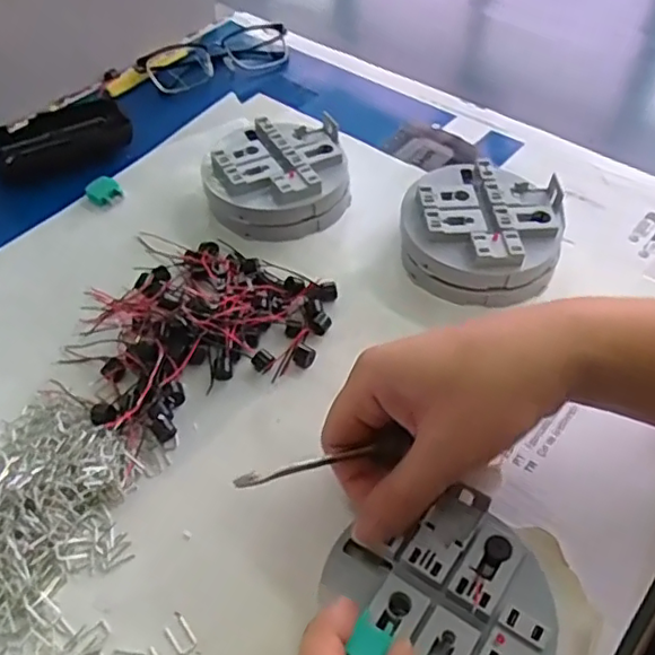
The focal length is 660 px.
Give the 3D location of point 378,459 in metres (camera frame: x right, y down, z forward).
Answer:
(0.025, 0.063, 0.317)

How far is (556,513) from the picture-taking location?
33.5 cm

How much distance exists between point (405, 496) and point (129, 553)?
0.141 metres

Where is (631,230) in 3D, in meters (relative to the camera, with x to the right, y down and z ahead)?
(0.212, -0.067, 0.459)

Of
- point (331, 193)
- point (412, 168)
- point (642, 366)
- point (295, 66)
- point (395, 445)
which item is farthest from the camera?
point (295, 66)

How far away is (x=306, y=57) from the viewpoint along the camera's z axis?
625 mm

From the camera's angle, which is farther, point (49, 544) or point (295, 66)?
point (295, 66)

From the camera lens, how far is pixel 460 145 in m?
0.528

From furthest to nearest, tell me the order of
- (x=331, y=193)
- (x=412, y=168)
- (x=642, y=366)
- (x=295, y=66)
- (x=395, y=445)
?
(x=295, y=66) > (x=412, y=168) > (x=331, y=193) > (x=395, y=445) > (x=642, y=366)

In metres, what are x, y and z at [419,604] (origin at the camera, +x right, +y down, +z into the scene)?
(0.040, 0.121, 0.288)

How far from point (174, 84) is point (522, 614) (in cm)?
52.7

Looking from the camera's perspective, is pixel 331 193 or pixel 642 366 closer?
pixel 642 366

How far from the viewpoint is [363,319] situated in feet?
1.366

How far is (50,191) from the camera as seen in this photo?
0.510m

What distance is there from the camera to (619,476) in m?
0.349

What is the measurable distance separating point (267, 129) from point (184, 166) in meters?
0.074

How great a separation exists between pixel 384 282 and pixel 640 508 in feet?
0.653

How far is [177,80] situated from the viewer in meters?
0.611

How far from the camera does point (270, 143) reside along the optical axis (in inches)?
18.89

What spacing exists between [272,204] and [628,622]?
12.25 inches

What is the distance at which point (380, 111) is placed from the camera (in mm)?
587

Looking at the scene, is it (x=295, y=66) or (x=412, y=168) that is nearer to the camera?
(x=412, y=168)

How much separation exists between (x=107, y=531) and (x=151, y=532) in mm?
22
